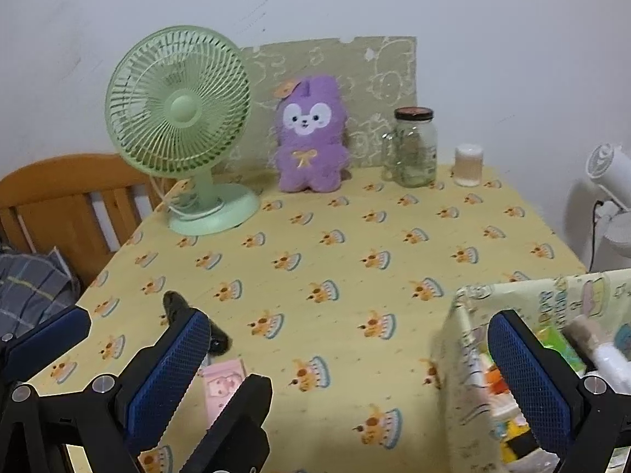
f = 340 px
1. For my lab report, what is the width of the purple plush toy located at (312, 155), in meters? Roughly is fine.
About 0.12 m, judging by the image.
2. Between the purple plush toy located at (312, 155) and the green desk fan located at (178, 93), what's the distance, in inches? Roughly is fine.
They're about 11 in apart.
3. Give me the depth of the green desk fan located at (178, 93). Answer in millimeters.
Depth: 375 mm.
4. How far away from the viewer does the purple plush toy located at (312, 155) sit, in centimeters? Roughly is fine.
60 cm.
